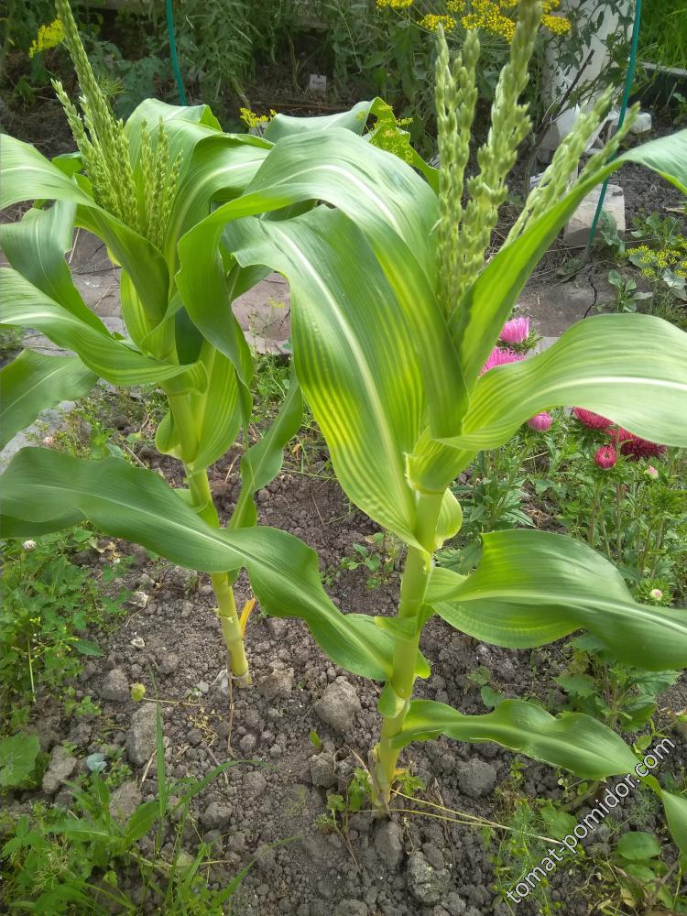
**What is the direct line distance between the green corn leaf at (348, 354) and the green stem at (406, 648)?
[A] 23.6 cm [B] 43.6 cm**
A

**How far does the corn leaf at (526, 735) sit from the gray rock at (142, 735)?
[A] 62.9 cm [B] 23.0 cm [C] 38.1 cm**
C

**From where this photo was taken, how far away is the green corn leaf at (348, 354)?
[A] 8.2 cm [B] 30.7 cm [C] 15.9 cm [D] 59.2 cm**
D

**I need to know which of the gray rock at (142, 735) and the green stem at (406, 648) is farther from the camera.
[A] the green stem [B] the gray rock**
B

